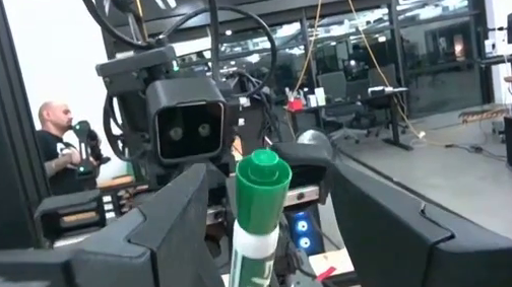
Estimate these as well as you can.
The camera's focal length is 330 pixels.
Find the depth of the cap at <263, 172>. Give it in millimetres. 102 mm.
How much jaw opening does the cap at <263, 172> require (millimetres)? 16 mm.
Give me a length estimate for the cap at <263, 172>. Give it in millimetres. 29 mm.
